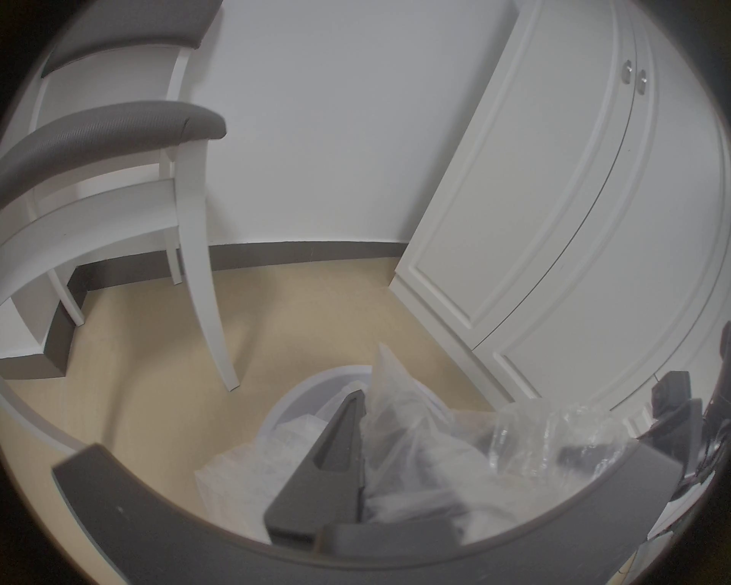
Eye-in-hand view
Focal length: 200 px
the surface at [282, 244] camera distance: 63.1 centimetres
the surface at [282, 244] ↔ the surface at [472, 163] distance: 64.6 centimetres
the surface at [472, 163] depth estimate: 45.6 centimetres
